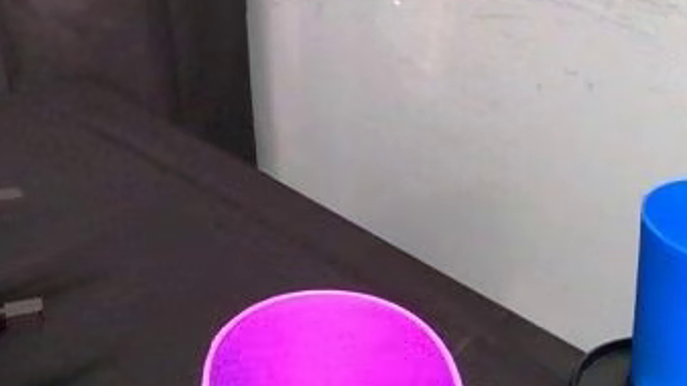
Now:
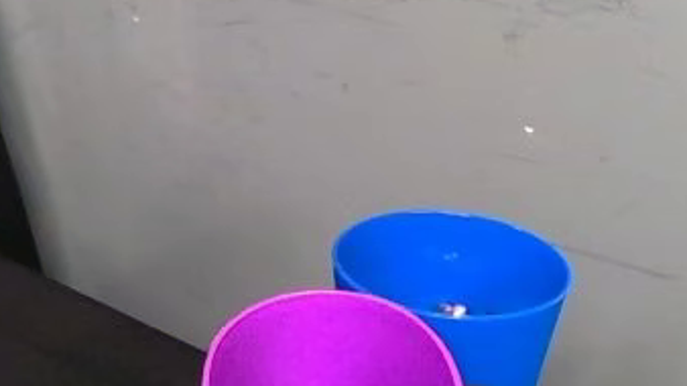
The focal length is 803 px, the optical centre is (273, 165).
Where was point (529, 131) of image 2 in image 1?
out of view
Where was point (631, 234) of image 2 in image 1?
out of view
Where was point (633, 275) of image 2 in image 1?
out of view
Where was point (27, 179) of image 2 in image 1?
[259, 131]
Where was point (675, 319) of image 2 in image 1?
out of view
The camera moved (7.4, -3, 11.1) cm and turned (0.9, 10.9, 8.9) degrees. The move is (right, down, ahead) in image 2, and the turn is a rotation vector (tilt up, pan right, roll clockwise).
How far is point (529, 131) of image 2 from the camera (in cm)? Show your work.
Same point in image 1: out of view, so can't triangulate
Estimated depth ≈ 56.9 cm
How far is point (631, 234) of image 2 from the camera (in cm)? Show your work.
Same point in image 1: out of view, so can't triangulate
Estimated depth ≈ 55.3 cm
